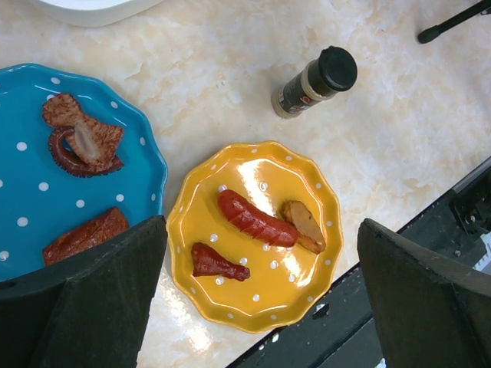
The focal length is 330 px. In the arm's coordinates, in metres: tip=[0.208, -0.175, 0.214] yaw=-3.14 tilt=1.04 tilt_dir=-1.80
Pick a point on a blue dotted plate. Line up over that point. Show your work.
Blue dotted plate: pixel (8, 201)
Where the gripper would land: (187, 226)
Gap right in the picture ~ -0.150 m
Gap up in the picture ~ 0.019 m
Picture right, in the arm's axes = (cos(yaw), sin(yaw)) = (cos(-3.14), sin(-3.14)) = (-1.000, -0.002)
Picture up, in the arm's axes = (-sin(yaw), cos(yaw)) = (0.002, -1.000)
Move = gap right * picture right + gap up * picture up = -0.150 * (-1.000, -0.002) + 0.019 * (0.002, -1.000) = (0.150, -0.019) m
Target = tip + move = (0.208, -0.175) + (0.150, -0.019) = (0.358, -0.194) m
Distance to move = sqrt(0.150**2 + (-0.019)**2) = 0.151 m
Lined up before the move (within 0.02 m)? 0.151 >= 0.02, so no
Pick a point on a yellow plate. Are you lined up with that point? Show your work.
Yellow plate: pixel (270, 174)
Where the gripper would land: (187, 226)
Gap right in the picture ~ 0.089 m
Gap up in the picture ~ 0.057 m
Picture right, in the arm's axes = (cos(yaw), sin(yaw)) = (cos(-3.14), sin(-3.14)) = (-1.000, -0.002)
Picture up, in the arm's axes = (-sin(yaw), cos(yaw)) = (0.002, -1.000)
Move = gap right * picture right + gap up * picture up = 0.089 * (-1.000, -0.002) + 0.057 * (0.002, -1.000) = (-0.089, -0.057) m
Target = tip + move = (0.208, -0.175) + (-0.089, -0.057) = (0.119, -0.232) m
Distance to move = sqrt((-0.089)**2 + (-0.057)**2) = 0.106 m
Lined up (within 0.02 m)? 0.106 >= 0.02, so no
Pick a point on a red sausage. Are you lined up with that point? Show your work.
Red sausage: pixel (274, 231)
Where the gripper would land: (187, 226)
Gap right in the picture ~ 0.082 m
Gap up in the picture ~ -0.005 m
Picture right, in the arm's axes = (cos(yaw), sin(yaw)) = (cos(-3.14), sin(-3.14)) = (-1.000, -0.002)
Picture up, in the arm's axes = (-sin(yaw), cos(yaw)) = (0.002, -1.000)
Move = gap right * picture right + gap up * picture up = 0.082 * (-1.000, -0.002) + (-0.005) * (0.002, -1.000) = (-0.082, 0.005) m
Target = tip + move = (0.208, -0.175) + (-0.082, 0.005) = (0.126, -0.170) m
Distance to move = sqrt((-0.082)**2 + 0.005**2) = 0.082 m
Lined up (within 0.02 m)? 0.082 >= 0.02, so no
